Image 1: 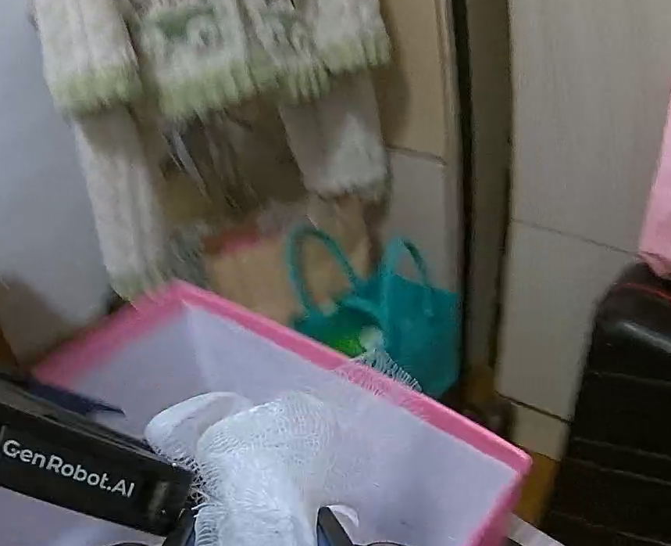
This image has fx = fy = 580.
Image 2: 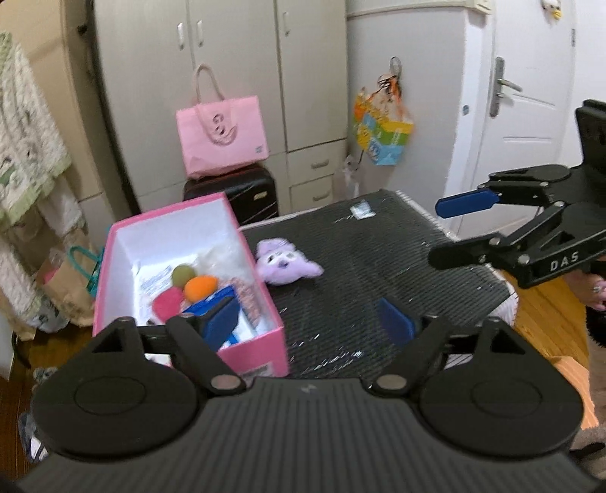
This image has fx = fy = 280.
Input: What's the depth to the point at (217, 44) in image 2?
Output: 87 cm
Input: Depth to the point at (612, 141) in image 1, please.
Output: 79 cm
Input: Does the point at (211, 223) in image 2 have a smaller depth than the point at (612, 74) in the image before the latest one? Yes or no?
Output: Yes
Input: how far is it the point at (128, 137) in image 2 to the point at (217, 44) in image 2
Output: 50 cm
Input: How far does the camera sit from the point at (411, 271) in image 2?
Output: 45 cm
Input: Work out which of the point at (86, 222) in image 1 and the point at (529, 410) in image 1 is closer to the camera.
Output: The point at (529, 410) in image 1
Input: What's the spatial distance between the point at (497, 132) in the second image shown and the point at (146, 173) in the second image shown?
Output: 139 cm
